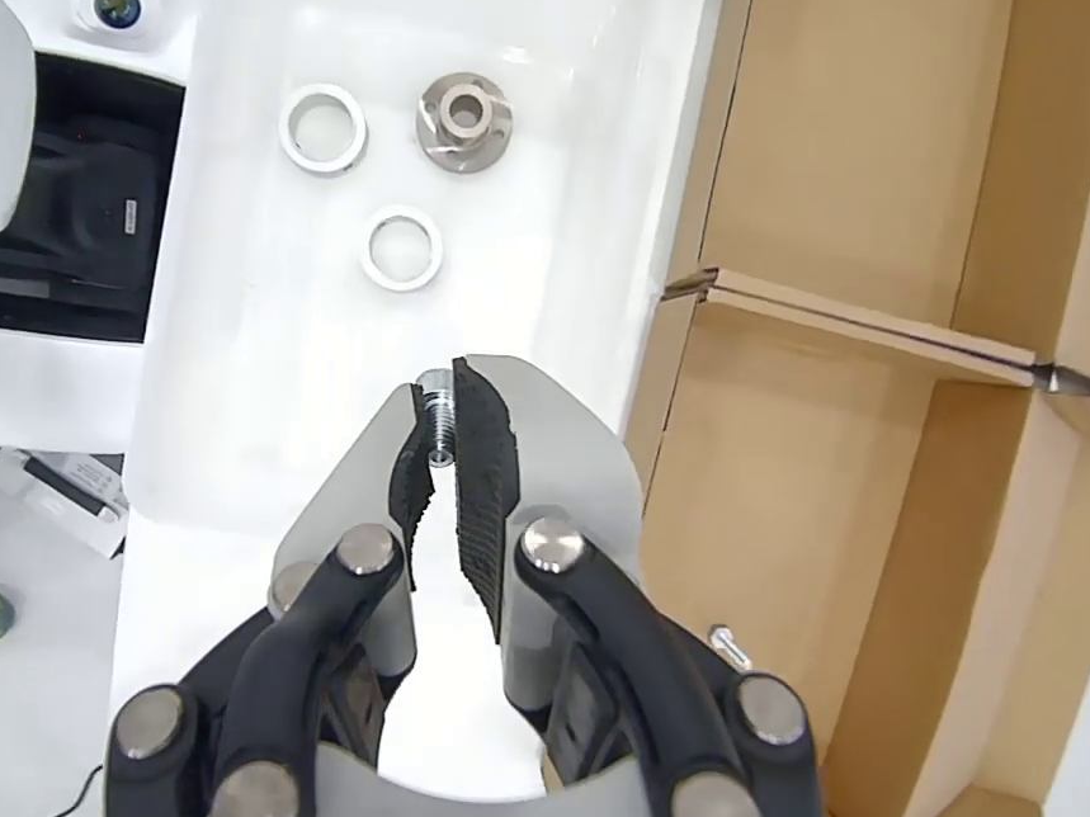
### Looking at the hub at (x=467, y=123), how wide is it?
0.056m

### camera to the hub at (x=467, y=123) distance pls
0.352m

